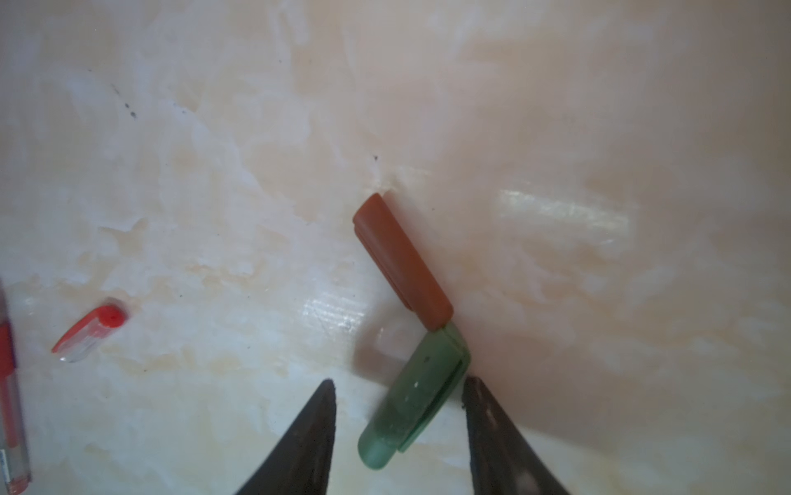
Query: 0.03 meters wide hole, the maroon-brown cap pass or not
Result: yes
